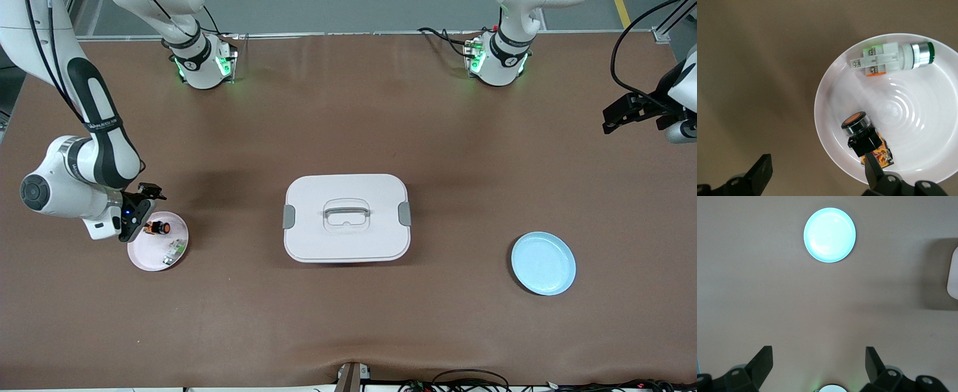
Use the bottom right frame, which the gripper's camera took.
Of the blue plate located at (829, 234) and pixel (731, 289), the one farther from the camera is pixel (731, 289).
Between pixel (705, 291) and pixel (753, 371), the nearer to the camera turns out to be pixel (753, 371).
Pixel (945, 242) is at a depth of 0.54 m.
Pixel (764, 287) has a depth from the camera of 0.64 m.
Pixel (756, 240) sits 0.61 m from the camera.
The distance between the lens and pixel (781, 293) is 0.64 m.
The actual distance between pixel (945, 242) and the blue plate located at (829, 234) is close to 0.40 m.
